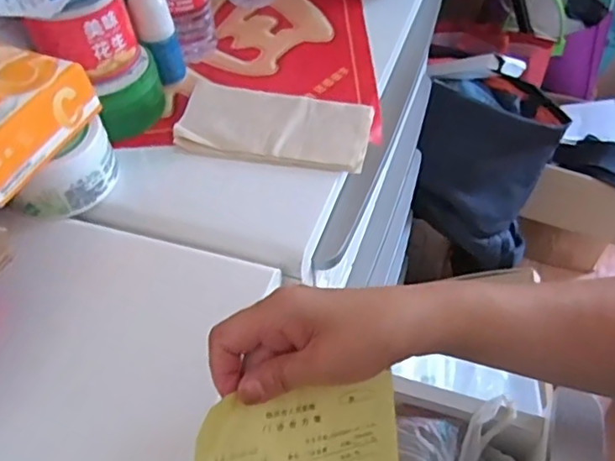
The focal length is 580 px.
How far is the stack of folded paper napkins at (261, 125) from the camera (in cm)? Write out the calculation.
Edge pixels: (183, 112), (368, 144)
True size ≈ 18.4 cm
Size in the image = √((368 - 183)² + (144 - 112)²) = 188 px
Distance from the camera = focal length × true size / size in the image = 580 × 18.4 / 188 = 56.8 cm
